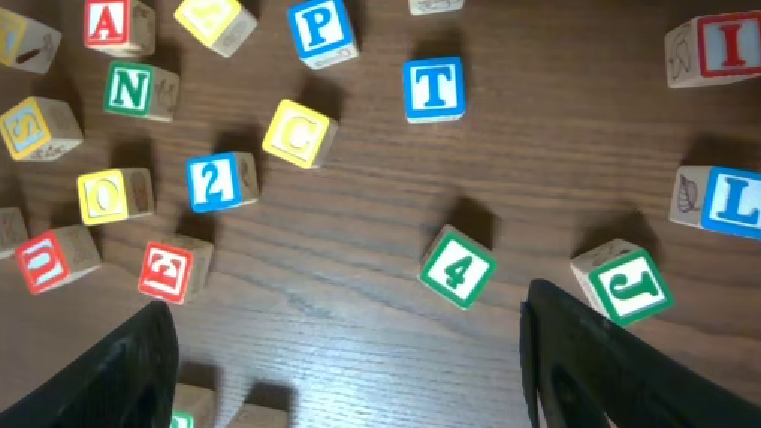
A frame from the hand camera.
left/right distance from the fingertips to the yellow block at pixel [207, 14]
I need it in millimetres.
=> Left 74 mm.
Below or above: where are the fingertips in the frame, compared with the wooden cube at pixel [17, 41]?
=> Below.
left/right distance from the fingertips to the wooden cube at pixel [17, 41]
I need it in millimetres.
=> Left 196 mm.
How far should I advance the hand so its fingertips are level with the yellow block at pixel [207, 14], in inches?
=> 8.2 in.
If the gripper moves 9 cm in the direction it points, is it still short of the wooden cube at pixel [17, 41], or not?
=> Yep.
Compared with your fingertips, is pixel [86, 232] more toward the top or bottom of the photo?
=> Top.
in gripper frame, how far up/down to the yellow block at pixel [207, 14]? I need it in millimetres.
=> Up 31 mm.
